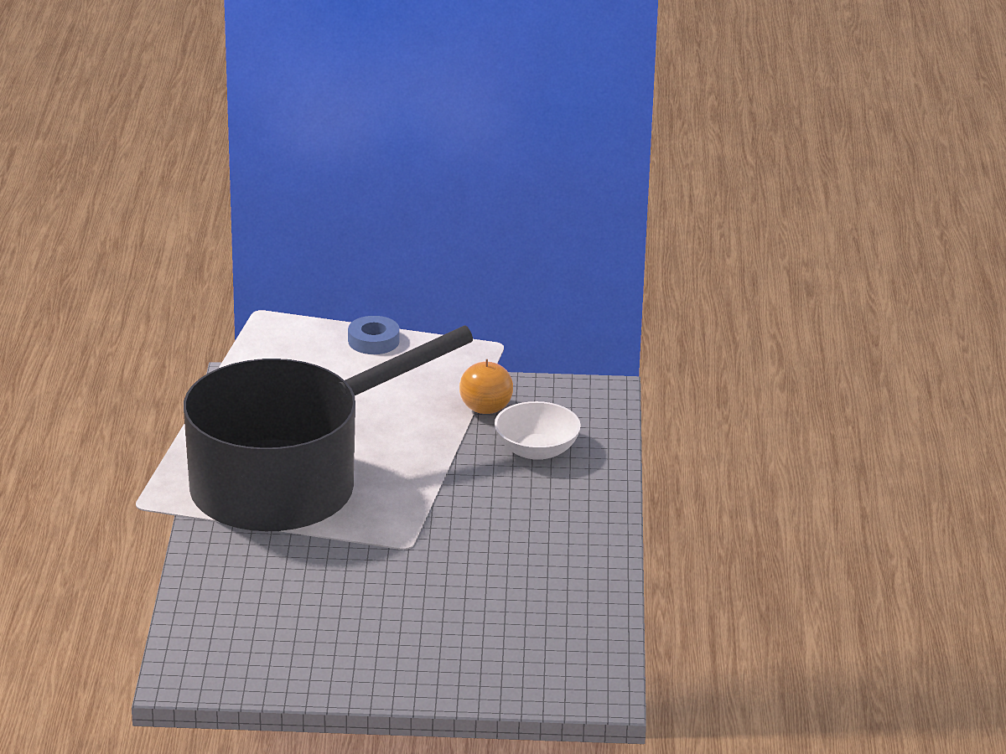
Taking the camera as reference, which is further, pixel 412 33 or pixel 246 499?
pixel 412 33

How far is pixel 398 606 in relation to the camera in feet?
10.883

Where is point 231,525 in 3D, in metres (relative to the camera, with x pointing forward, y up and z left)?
(3.442, -0.172, 0.314)

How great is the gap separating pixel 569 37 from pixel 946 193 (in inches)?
90.06

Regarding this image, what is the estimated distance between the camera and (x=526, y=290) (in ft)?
13.442

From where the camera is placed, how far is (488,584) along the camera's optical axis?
3.358 metres

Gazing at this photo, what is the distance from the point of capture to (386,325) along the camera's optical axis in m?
3.804

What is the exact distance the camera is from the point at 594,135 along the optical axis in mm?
3970

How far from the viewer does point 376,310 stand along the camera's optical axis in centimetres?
412.1

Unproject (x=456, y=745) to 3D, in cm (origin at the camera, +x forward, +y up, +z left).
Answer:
(447.8, -55.5, 7.0)

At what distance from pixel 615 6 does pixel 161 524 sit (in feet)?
4.912

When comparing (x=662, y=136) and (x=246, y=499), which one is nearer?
(x=246, y=499)

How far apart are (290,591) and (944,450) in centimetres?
213.0

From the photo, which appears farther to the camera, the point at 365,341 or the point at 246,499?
the point at 365,341

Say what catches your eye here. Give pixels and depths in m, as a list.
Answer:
- pot (281, 420): 3.582 m

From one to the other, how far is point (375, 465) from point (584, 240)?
0.633 meters

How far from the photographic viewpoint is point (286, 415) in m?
3.578

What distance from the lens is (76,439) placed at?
518.3 centimetres
